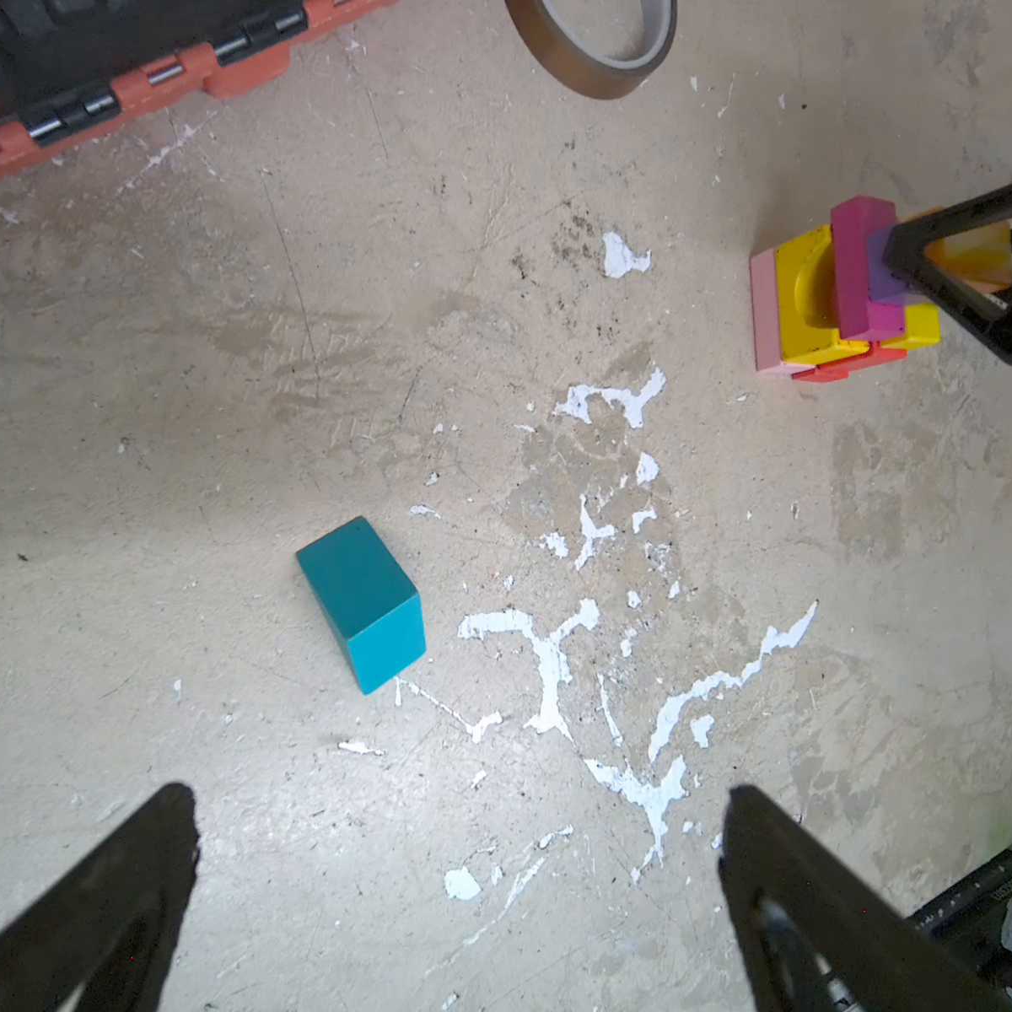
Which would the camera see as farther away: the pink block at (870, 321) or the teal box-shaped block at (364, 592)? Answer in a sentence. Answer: The pink block lies farther out.
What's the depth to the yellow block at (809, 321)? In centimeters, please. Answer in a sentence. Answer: It's about 29.1cm away.
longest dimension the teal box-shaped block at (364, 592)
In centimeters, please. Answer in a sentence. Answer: It comes to about 5.6cm.
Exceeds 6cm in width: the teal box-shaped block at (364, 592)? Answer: no
